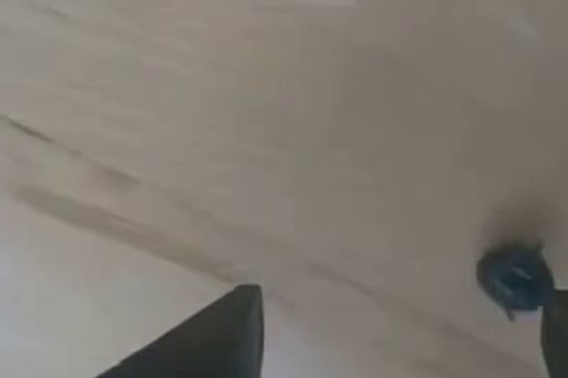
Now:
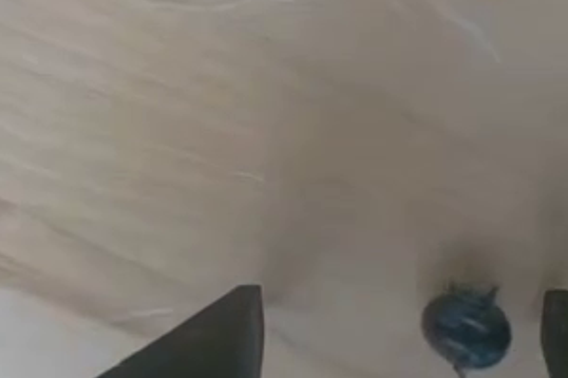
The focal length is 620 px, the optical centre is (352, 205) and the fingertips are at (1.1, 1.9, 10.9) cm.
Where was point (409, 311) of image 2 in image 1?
[466, 263]
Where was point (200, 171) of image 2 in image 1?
[288, 148]
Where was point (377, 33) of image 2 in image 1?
[431, 30]
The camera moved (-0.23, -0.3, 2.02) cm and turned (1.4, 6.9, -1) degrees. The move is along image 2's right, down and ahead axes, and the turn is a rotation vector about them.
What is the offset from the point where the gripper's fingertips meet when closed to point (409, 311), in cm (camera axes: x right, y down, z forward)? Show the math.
Match in image 1: (466, 263)
Lens distortion: small
Without the rotation = (466, 263) rotated by (-1.4, -6.9, 1) degrees = (389, 279)
Disparity in y = 279 - 311 = -32 px
Pixels from centre = 279 - 205 = 74 px
Depth = (focal length * move down - pixels from centre * move ahead) / disparity = (620 * (-0.3) - 74 * 2.02) / (-32) = (-186 - 149.48) / (-32) = -335.48 / (-32) = 10.5 cm
Right of the camera = (x - centre x) * depth / focal length = (409 - 352) * 10.5 / 620 = 1.0 cm
Down from the camera = (y - centre y) * depth / focal length = (311 - 205) * 10.5 / 620 = 1.8 cm
Offset = (right, down, depth) - fingertips = (1.0, 1.8, 10.5) - (1.1, 1.9, 10.9) = (-0.1, -0.1, -0.4) cm
Between the fingers? yes
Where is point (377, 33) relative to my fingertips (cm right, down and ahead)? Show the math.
Match in image 1: (431, 30)
Lens distortion: small
Without the rotation = (431, 30) rotated by (-1.4, -6.9, 1) degrees = (359, 48)
Disparity in x = 359 - 377 = -18 px
Pixels from centre = 359 - 352 = 7 px
Depth = (focal length * move right - pixels from centre * move ahead) / disparity = (620 * (-0.23) - 7 * 2.02) / (-18) = (-142.6 - 14.14) / (-18) = -156.74 / (-18) = 8.7 cm
Right of the camera = (x - centre x) * depth / focal length = (377 - 352) * 8.7 / 620 = 0.4 cm
Down from the camera = (y - centre y) * depth / focal length = (33 - 205) * 8.7 / 620 = -2.4 cm
Offset = (right, down, depth) - fingertips = (0.4, -2.4, 8.7) - (1.1, 1.9, 10.9) = (-0.7, -4.3, -2.2) cm
Between the fingers? no
